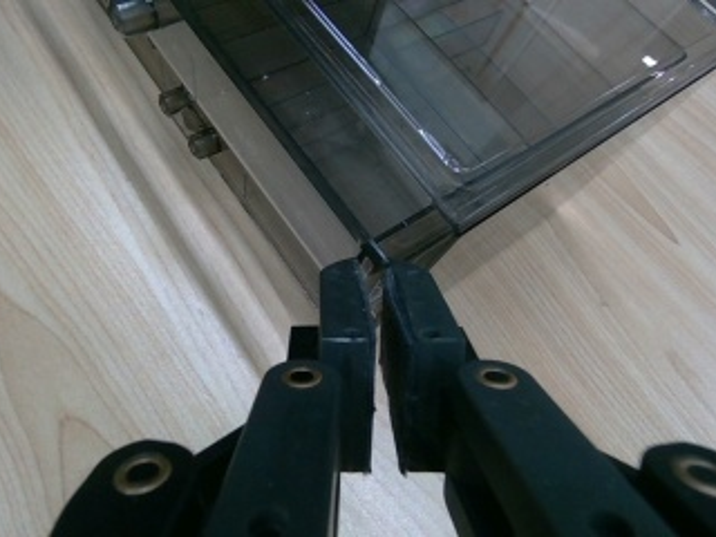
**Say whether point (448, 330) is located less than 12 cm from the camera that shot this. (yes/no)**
Yes

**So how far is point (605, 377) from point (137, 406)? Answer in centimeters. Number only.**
19

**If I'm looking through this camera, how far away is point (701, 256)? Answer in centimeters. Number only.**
26

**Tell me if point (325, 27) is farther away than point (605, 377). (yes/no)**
No

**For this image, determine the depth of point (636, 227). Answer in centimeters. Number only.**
26

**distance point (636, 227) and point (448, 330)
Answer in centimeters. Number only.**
22

